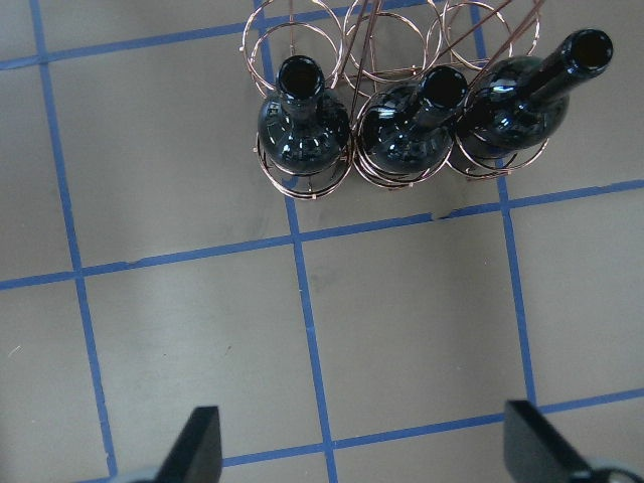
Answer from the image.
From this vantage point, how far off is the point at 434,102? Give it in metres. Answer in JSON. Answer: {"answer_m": 0.268}
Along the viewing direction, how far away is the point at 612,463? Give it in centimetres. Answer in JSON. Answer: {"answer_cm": 54.0}
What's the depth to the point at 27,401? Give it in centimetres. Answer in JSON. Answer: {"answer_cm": 52.0}
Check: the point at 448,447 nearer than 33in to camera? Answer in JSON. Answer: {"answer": true}
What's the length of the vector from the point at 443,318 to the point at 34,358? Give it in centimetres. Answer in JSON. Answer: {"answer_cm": 46.2}
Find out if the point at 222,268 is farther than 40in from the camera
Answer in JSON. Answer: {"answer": false}
